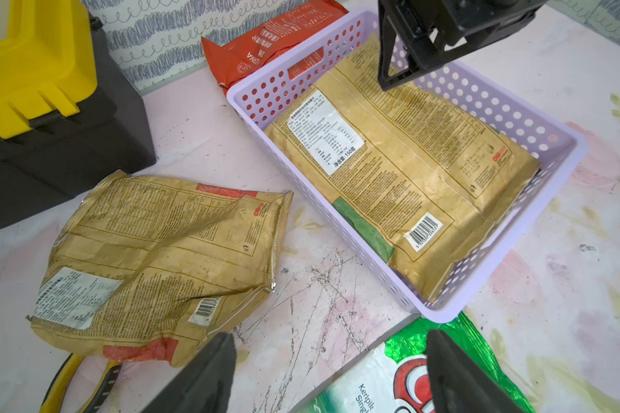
which is nearer, the tan bag near (163,268) or the basket
The tan bag.
How broad is the tan bag near (163,268)?
~26.7 centimetres.
